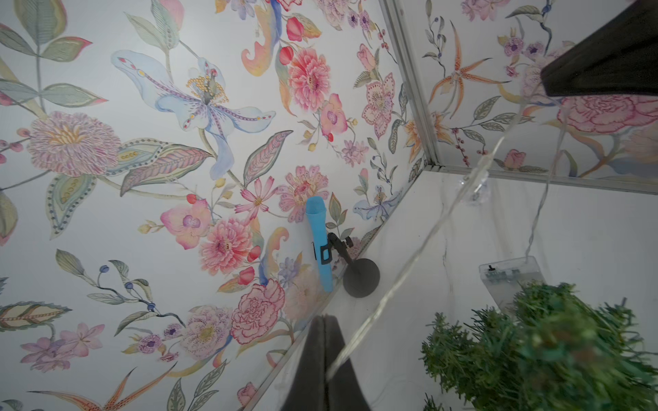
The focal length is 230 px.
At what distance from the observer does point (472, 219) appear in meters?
0.625

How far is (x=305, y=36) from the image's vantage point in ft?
1.709

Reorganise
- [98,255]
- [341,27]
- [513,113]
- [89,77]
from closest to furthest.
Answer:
[89,77] → [98,255] → [341,27] → [513,113]

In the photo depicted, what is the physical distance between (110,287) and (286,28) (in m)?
0.574

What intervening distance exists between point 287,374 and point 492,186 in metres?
0.736

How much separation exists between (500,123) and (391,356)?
0.644 m

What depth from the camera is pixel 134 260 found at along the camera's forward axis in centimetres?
41.4

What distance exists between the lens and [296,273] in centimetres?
62.4

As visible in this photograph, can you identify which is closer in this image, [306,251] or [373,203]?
[306,251]

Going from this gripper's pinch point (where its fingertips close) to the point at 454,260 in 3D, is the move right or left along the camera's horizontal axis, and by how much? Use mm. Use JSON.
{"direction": "right", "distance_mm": 320}

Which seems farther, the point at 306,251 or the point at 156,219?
the point at 306,251

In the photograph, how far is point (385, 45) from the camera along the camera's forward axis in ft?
2.174

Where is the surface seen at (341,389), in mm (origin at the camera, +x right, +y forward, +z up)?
(4, 60, -46)

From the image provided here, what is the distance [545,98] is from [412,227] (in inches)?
16.83

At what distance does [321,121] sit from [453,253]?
460mm

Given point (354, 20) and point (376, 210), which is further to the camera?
point (376, 210)

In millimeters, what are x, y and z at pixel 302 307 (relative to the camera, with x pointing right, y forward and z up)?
(-67, 656, -286)

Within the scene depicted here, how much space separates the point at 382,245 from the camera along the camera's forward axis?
2.339 feet

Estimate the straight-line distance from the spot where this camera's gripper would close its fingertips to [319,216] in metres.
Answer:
0.420

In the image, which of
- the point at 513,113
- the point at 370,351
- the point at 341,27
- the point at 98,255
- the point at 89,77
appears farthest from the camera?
the point at 513,113

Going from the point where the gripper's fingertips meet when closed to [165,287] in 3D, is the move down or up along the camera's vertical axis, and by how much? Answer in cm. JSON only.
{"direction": "down", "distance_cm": 10.9}

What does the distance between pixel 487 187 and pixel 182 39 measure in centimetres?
79.8

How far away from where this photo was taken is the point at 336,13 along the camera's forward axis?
554 millimetres

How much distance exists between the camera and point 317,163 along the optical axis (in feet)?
1.964

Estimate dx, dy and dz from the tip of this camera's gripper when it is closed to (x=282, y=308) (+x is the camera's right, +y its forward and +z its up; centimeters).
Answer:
(-11.7, 52.2, -22.1)

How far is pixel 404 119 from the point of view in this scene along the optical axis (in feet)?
2.520

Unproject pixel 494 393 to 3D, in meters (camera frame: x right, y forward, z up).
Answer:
(0.126, 0.172, -0.135)
